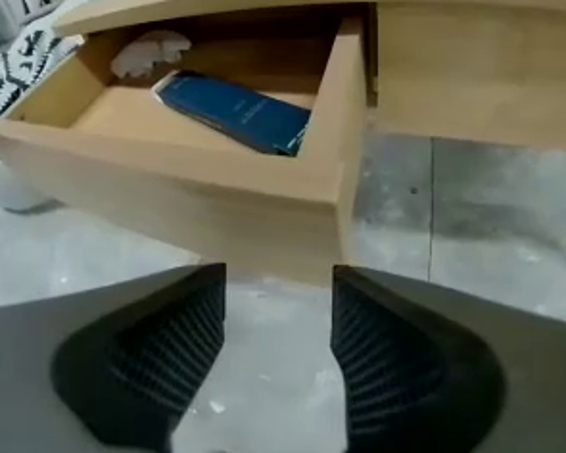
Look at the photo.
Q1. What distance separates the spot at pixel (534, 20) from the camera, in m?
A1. 0.103 m.

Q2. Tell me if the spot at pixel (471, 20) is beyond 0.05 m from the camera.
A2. Yep.

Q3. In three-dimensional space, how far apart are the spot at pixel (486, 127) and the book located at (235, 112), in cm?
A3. 19.2 cm.

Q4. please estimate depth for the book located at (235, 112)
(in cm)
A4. 20.0 cm.

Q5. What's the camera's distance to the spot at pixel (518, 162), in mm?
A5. 525 mm.

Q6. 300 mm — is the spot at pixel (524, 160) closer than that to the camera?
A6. Nope.

